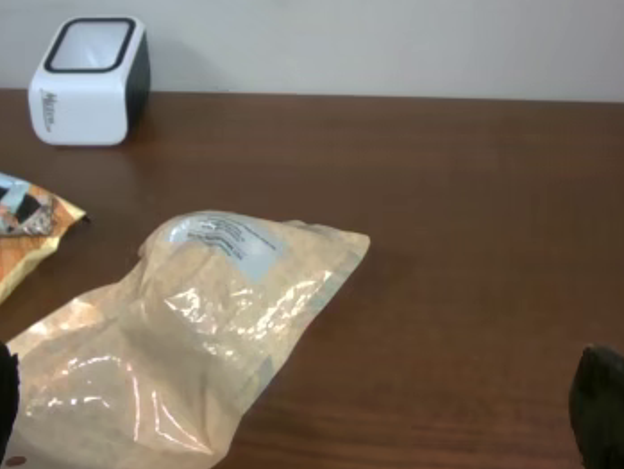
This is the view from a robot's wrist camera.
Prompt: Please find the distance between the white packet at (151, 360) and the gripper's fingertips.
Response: About 0.215 m

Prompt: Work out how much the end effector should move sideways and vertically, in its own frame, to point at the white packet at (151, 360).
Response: 0.071 m left; 0.138 m down

